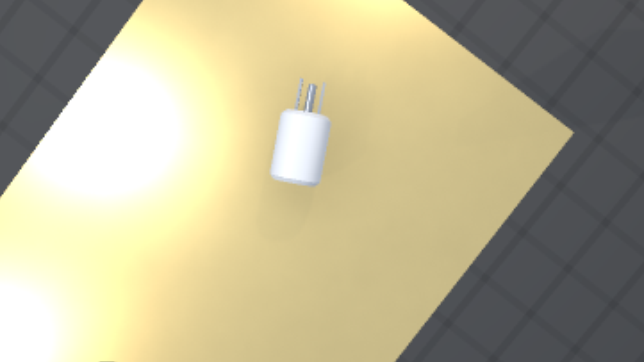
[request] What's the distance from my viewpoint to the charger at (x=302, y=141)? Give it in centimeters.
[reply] 23.9
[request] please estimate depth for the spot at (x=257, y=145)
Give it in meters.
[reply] 0.273
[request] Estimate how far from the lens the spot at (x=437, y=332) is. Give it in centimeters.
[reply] 28.2
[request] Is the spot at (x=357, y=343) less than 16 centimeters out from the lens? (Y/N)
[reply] N.
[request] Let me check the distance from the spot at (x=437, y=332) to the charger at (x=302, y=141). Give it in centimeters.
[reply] 14.7
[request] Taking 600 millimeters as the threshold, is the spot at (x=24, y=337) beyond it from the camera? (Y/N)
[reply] N.
